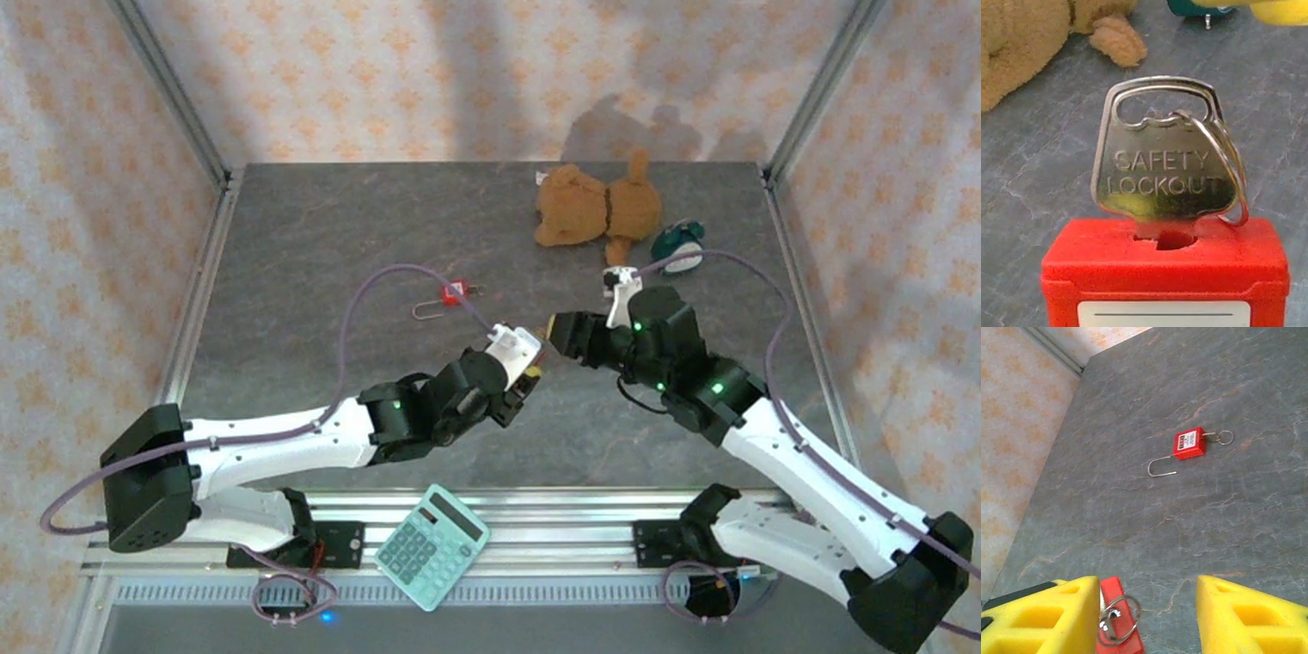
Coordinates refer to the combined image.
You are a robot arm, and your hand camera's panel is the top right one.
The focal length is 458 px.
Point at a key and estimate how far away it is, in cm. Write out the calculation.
Position in the image: (1156, 166)
Edge pixels: (1097, 148), (1235, 148)
Size in the image = 1235 - 1097 = 138 px
Actual size: about 2.1 cm
Depth = focal length * actual size / size in the image = 458 * 2.1 / 138 = 7.0 cm
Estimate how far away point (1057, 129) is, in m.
0.393
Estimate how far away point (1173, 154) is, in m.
0.070
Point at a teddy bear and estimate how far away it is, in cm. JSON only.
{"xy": [1001, 4], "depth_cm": 35.7}
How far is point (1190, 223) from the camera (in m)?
0.073
